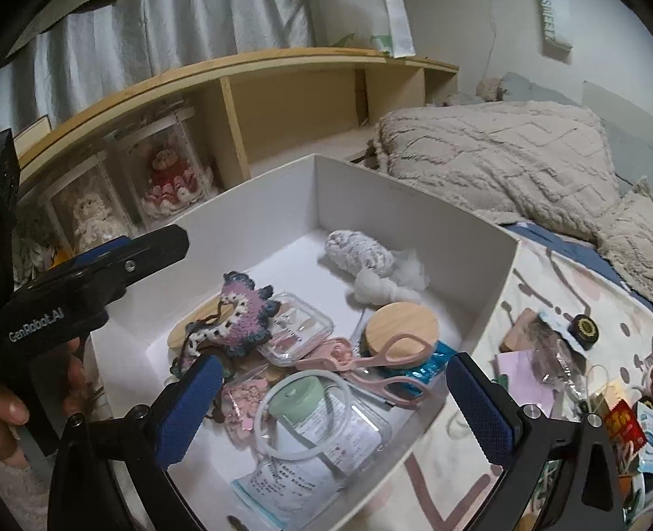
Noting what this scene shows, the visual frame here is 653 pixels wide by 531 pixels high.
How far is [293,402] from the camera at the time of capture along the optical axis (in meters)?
0.182

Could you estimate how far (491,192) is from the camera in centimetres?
39.1

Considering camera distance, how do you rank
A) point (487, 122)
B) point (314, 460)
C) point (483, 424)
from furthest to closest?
point (487, 122)
point (314, 460)
point (483, 424)

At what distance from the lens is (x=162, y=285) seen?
243mm

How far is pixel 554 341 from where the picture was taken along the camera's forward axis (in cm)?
18.7

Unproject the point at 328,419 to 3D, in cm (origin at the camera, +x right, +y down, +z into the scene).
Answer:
(0.1, 11.2, 17.1)

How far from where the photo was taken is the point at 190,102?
390mm

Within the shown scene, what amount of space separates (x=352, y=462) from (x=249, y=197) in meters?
0.274

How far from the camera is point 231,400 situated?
0.193 m

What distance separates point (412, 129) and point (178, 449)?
0.572m

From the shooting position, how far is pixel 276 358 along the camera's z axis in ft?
0.685

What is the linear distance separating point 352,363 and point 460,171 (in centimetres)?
36.8

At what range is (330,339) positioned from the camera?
0.236m

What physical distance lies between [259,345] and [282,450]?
0.294ft

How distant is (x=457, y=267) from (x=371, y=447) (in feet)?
0.625

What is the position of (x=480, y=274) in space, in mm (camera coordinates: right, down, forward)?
(152, 7, 231)

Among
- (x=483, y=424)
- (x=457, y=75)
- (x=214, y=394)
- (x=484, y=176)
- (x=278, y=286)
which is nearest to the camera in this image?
(x=483, y=424)

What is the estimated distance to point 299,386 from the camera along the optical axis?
0.199 meters

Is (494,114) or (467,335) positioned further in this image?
(494,114)

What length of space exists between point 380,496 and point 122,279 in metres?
0.224

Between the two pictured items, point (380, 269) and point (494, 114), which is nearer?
point (380, 269)

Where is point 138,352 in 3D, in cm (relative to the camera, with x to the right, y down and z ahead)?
(-21.1, 9.3, 23.0)

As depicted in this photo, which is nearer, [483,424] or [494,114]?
[483,424]
